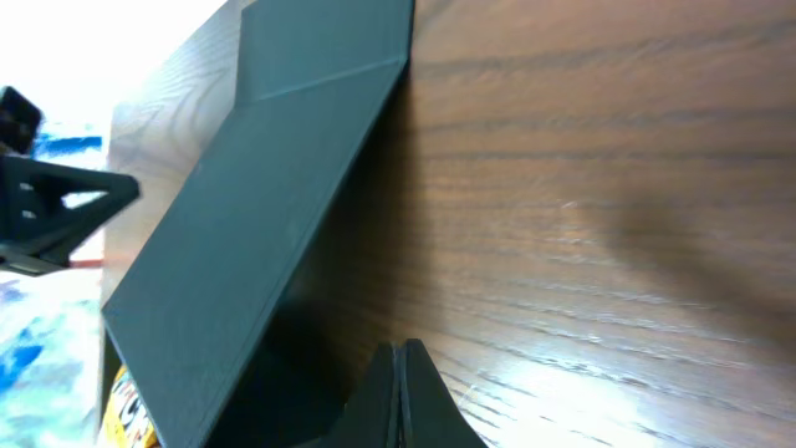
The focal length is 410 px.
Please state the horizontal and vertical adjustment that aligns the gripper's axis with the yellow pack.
In its own frame, the gripper should go toward the yellow pack by 15.3 centimeters to the left and 13.3 centimeters down.

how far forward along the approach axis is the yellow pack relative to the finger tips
The fingertips would draw level with the yellow pack after a forward move of 8.6 centimeters.

